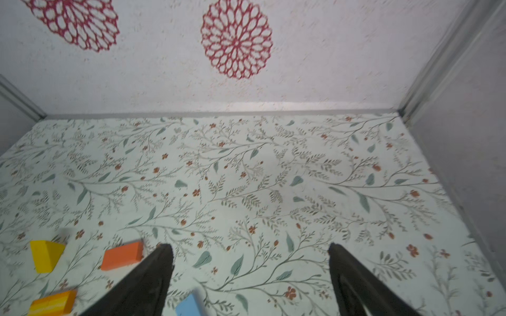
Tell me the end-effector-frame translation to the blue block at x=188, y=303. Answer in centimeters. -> Left: 9.1 centimeters, then down: 21.5 centimeters, then forward: 8.0 centimeters.
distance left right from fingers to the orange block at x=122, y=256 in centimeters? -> Left: 22.5 centimeters.
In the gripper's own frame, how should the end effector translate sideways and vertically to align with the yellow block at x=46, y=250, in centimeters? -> Left: 36.2 centimeters, then down: 19.7 centimeters.
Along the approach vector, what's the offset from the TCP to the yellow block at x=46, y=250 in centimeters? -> 15.0 centimeters.
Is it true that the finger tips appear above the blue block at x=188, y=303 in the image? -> Yes.
